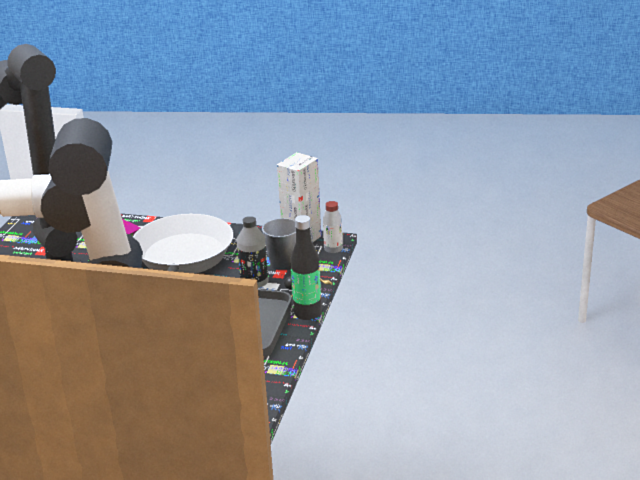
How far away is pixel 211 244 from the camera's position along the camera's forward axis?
2598mm

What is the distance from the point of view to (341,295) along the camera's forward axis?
4.09 m

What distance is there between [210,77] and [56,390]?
12.272 ft

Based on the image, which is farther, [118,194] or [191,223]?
[118,194]

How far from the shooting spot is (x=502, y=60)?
534.8 centimetres

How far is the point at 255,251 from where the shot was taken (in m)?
2.38

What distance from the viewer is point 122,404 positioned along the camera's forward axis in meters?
1.98

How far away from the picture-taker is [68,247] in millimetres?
2421

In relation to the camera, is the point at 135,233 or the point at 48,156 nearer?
the point at 48,156

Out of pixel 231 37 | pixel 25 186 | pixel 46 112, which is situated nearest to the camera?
pixel 25 186

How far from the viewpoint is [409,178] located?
490.8cm

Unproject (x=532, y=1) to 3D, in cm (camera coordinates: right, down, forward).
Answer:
(102.0, -114.5, 518.4)

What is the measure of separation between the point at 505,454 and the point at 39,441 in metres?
1.65

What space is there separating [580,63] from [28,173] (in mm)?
2689

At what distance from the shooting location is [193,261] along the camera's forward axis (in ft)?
8.31

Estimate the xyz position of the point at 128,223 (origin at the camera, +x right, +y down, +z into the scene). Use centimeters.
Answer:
(-47.1, -4.1, 265.7)

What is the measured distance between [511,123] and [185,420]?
374.1 centimetres
